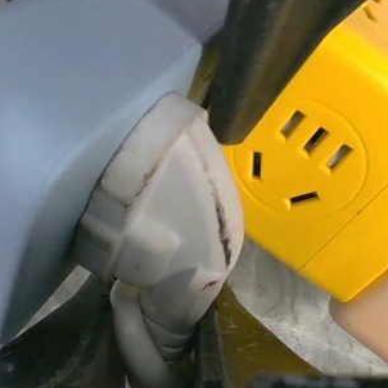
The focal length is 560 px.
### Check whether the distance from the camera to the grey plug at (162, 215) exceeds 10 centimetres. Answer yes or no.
no

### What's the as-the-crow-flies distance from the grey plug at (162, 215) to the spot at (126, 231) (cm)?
0.6

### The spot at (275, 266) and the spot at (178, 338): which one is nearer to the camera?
spot at (178, 338)

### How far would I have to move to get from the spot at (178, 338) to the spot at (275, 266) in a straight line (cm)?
13.2

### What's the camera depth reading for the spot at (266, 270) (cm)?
22.5

